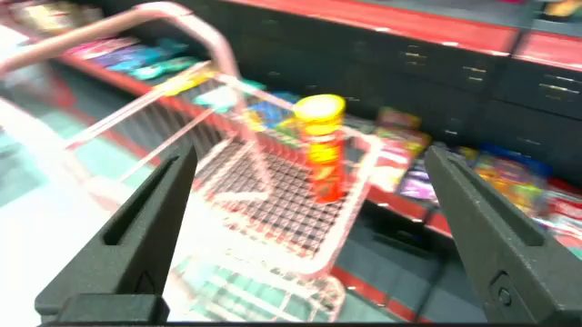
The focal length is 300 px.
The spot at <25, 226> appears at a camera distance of 51.6 inches.
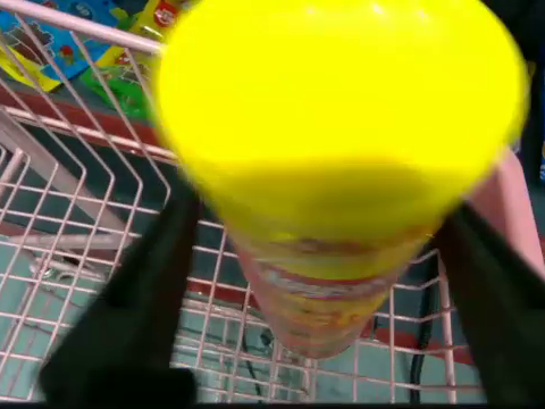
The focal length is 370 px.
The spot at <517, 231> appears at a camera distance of 5.9 inches.
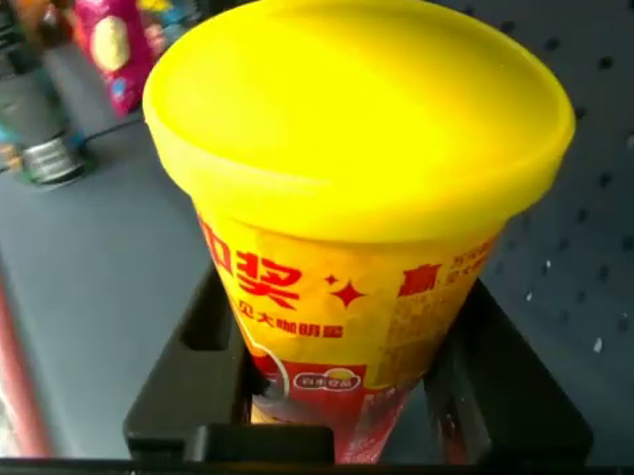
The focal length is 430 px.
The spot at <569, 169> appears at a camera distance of 9.9 inches.
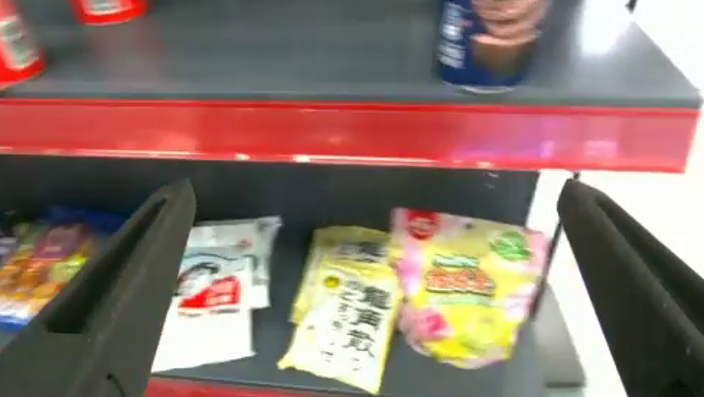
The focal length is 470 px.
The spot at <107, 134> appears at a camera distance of 13.0 inches.
